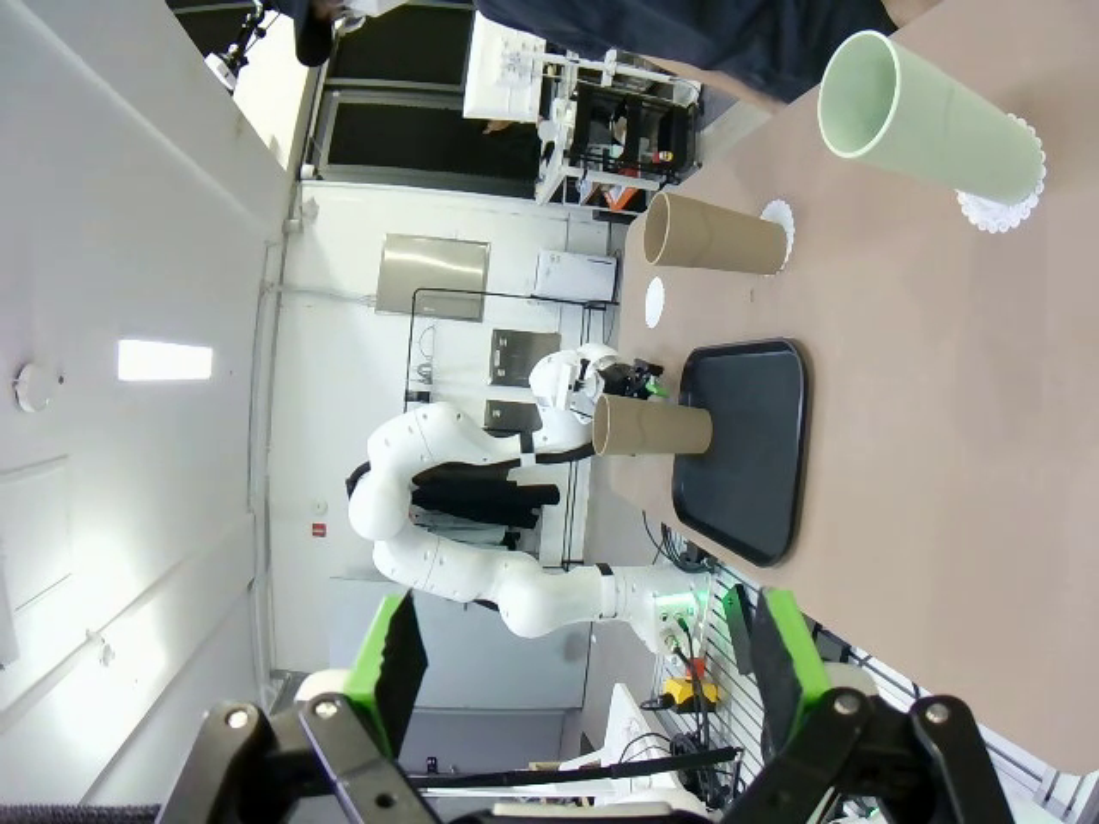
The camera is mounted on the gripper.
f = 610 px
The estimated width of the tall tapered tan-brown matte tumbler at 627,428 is 3 inches.
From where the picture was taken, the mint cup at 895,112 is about 11 inches away.
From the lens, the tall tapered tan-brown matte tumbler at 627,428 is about 32 inches away.
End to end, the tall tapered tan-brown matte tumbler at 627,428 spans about 7 inches.
